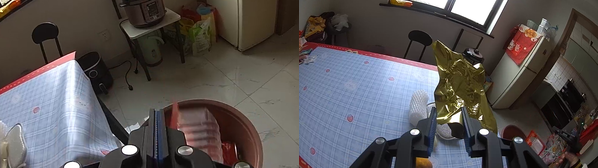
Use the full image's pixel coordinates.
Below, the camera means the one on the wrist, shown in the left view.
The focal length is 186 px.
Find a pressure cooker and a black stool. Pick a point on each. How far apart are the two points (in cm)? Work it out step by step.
Pressure cooker: at (144, 6), depth ~ 112.0 cm
Black stool: at (45, 34), depth ~ 100.6 cm
Offset across the image ~ 64.6 cm
Depth offset = 112.0 - 100.6 = 11.4 cm
Straight-line distance = sqrt(offset across the image**2 + depth offset**2) = sqrt(64.6**2 + 11.4**2) = 65.6 cm
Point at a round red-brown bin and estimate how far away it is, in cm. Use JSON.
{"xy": [254, 136], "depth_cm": 29.2}
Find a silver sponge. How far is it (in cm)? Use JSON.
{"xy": [17, 145], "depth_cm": 34.1}
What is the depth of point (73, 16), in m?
1.33
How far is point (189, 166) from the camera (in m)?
0.07
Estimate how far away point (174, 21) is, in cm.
125.2
